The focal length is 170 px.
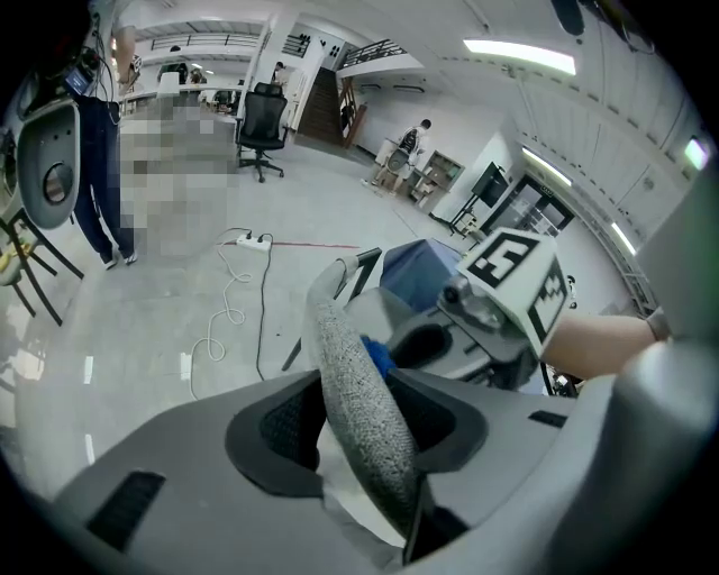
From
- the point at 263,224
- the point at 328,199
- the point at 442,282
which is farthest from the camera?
the point at 328,199

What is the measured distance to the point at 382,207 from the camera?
241.6cm

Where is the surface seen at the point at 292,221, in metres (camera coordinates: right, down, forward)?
(-0.543, -0.579, 1.347)

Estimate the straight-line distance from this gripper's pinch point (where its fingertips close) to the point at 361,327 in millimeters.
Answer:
382

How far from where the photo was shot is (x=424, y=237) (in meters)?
2.382

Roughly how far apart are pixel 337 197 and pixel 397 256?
1.814 meters

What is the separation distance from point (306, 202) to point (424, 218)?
2.376m

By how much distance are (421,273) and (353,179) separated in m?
3.012

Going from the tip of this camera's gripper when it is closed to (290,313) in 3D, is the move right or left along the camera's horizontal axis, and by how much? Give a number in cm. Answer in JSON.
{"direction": "left", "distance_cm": 36.1}

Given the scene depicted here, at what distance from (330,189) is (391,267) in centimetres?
200.3

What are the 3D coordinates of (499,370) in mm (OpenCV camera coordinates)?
(108, 61, 99)

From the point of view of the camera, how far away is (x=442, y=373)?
111mm

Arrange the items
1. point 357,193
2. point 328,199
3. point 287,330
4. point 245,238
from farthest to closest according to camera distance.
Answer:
point 357,193 → point 328,199 → point 245,238 → point 287,330

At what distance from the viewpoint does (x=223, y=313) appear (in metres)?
0.713

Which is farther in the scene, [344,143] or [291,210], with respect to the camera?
[344,143]

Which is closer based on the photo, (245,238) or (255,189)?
(245,238)

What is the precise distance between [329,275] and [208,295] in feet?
2.812

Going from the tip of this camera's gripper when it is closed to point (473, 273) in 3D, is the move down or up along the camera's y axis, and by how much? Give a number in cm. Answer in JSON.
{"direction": "up", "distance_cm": 6.8}

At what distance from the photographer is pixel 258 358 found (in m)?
0.678

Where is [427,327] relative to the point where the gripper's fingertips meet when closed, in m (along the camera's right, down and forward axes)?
(0.064, -0.015, 0.053)

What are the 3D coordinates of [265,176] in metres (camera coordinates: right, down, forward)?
(-1.088, -1.357, 1.683)

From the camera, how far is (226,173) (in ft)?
4.728

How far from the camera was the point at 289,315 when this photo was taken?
2.839 ft

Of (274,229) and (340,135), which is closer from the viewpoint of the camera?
(274,229)

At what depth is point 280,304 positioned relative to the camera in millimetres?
878

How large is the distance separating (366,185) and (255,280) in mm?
2775

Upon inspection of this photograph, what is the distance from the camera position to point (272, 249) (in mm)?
1078
